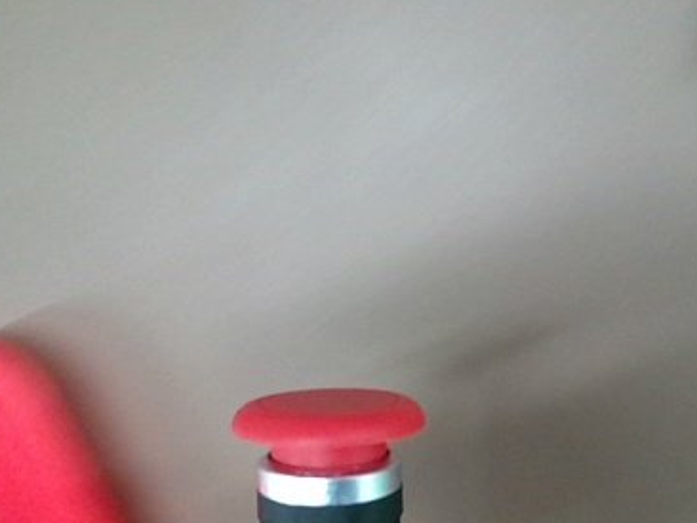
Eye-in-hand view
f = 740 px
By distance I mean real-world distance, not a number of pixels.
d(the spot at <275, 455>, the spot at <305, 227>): 14.0 cm
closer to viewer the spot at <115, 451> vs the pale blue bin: not in this picture
